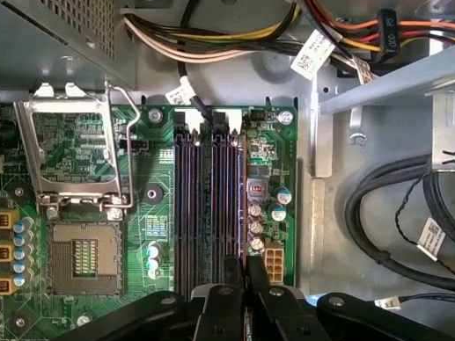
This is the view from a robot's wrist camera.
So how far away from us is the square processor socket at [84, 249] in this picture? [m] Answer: The square processor socket at [84, 249] sits about 0.193 m away.
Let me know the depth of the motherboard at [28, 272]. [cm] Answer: 19.3 cm.
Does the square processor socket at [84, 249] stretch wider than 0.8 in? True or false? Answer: True
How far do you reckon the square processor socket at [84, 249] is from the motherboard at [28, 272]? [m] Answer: ~0.034 m
